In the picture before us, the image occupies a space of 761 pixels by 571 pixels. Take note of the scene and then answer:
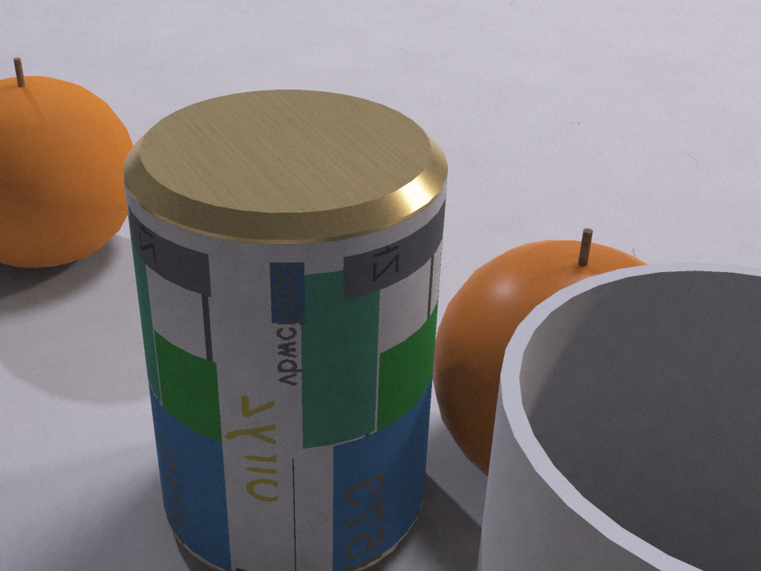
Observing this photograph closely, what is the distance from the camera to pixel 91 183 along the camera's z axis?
35.3 centimetres

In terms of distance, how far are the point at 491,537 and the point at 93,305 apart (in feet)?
0.775

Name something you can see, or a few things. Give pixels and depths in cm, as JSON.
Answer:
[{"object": "can", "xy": [288, 323], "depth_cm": 20.9}]

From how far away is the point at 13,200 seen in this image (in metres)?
0.342

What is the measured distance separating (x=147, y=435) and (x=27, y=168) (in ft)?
0.348

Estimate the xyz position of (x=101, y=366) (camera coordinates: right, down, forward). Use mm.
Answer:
(-94, 27, 333)

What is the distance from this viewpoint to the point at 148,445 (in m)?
0.302

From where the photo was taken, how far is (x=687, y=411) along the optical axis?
0.208 metres

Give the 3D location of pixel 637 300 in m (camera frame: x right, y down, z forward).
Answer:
(0.049, 0.003, 0.191)

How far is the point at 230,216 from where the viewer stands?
0.200 metres

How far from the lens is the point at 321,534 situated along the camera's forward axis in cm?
24.4

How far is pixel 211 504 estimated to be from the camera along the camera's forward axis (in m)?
0.244

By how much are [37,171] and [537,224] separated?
20.4 cm

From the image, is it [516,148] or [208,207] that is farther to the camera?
[516,148]

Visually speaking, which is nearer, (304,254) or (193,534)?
(304,254)

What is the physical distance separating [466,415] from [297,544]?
0.181 feet

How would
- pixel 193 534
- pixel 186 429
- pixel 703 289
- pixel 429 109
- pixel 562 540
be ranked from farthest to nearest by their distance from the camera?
pixel 429 109
pixel 193 534
pixel 186 429
pixel 703 289
pixel 562 540

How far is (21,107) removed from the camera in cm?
34.7
